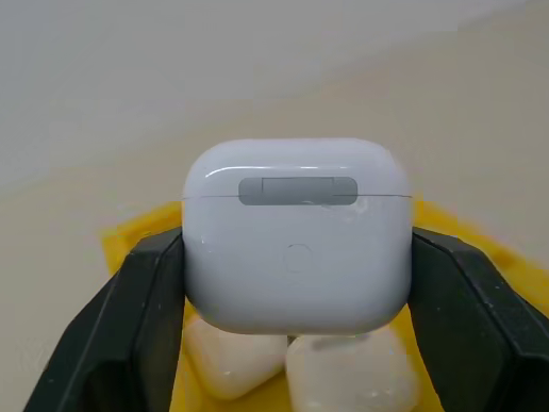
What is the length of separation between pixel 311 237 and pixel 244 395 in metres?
0.121

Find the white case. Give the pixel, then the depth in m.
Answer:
(297, 234), 0.087 m

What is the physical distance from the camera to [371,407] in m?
0.151

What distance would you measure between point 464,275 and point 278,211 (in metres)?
0.036

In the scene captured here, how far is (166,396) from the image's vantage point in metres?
0.072

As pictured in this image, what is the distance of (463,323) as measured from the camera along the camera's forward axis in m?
0.069

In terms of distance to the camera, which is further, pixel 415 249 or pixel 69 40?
pixel 69 40

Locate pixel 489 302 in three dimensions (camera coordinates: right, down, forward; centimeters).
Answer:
(3.3, 1.5, 6.6)

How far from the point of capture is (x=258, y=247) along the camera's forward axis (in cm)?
8.6

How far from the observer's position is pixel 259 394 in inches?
6.99

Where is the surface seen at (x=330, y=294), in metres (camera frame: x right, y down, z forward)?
(0.011, 0.018, 0.086)

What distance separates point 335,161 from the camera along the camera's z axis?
8.8cm

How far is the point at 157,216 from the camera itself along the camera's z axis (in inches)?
7.96

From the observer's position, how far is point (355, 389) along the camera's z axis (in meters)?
0.156

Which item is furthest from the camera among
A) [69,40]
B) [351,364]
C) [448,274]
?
[69,40]

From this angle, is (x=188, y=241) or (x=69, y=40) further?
(x=69, y=40)

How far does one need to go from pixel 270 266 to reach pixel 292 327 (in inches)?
0.55

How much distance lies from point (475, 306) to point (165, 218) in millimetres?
158
